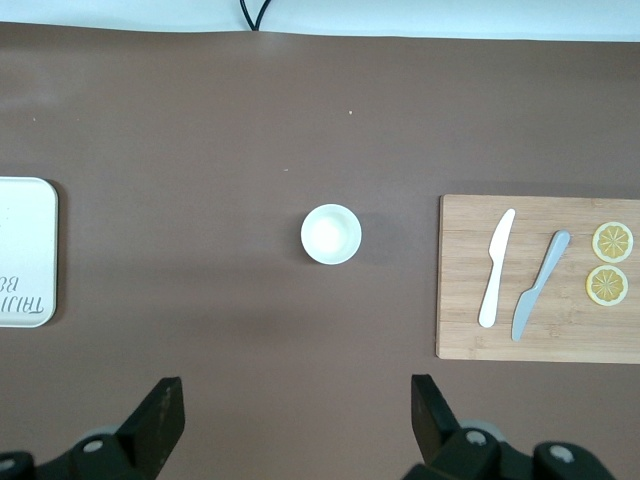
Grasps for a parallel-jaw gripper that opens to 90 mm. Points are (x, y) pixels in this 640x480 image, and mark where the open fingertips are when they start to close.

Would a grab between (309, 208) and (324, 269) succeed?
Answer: Yes

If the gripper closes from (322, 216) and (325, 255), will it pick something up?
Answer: No

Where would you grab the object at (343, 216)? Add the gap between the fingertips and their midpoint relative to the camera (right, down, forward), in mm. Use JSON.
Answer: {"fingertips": [[313, 209], [364, 244]], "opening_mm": 87, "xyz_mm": [23, -20, 544]}

